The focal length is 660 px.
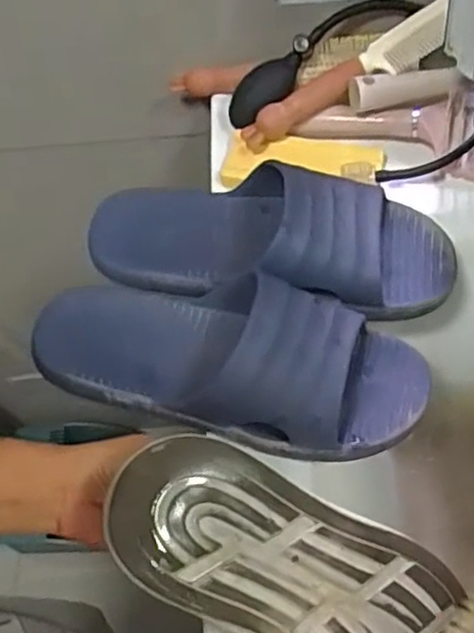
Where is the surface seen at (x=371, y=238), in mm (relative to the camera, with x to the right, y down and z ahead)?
(103, -57, 502)

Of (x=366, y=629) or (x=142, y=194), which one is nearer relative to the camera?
(x=366, y=629)

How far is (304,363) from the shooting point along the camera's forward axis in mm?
432

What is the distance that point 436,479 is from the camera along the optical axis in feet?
1.80

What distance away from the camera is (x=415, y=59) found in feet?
1.83

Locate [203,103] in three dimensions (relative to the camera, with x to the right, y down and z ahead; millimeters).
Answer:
(-29, -202, 692)

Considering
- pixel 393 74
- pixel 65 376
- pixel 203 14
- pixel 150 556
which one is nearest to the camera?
pixel 150 556

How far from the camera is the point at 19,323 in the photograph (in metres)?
1.11

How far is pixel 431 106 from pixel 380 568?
0.40 meters

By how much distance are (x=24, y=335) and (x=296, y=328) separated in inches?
30.94

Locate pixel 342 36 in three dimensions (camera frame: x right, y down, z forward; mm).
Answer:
(94, -235, 603)

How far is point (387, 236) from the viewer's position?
520 millimetres

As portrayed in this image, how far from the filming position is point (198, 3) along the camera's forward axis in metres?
0.74

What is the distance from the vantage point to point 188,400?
0.44 m

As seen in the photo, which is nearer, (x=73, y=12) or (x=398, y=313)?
(x=398, y=313)

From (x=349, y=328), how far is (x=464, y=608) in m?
0.20

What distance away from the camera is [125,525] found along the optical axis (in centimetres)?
32.4

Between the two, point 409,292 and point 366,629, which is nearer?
point 366,629

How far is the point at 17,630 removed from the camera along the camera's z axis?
54.9cm

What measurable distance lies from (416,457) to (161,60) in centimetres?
52.6

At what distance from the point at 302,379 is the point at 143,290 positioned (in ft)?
0.53

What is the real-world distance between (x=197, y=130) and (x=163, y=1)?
0.426 feet

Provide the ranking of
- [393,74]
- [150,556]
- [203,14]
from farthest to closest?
[203,14], [393,74], [150,556]
